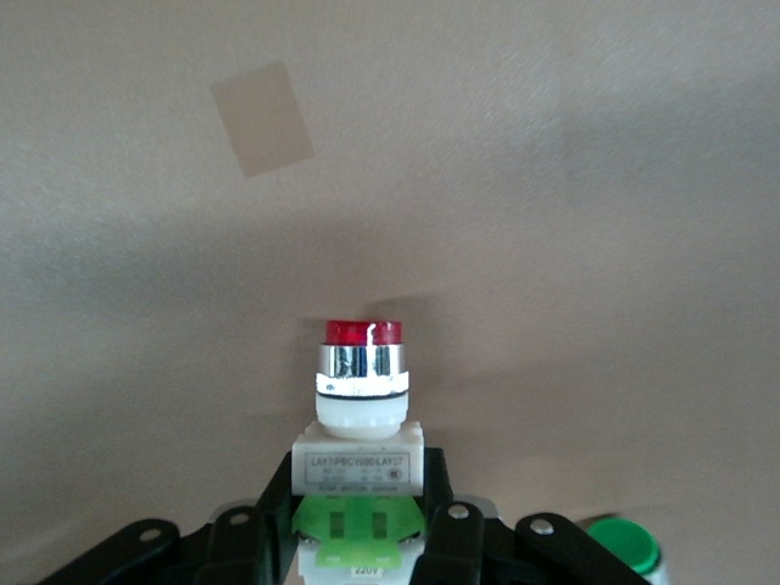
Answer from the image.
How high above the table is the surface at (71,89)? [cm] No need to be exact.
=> ~0 cm
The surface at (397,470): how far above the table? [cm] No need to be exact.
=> ~3 cm
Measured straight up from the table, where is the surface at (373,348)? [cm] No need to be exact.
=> ~2 cm
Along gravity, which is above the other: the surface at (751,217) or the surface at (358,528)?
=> the surface at (358,528)
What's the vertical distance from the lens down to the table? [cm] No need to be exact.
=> ~16 cm
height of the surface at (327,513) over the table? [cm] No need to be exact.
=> ~3 cm
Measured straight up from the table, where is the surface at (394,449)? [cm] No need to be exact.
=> ~3 cm
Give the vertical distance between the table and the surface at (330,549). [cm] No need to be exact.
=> ~4 cm
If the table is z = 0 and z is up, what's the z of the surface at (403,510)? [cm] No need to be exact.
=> ~3 cm
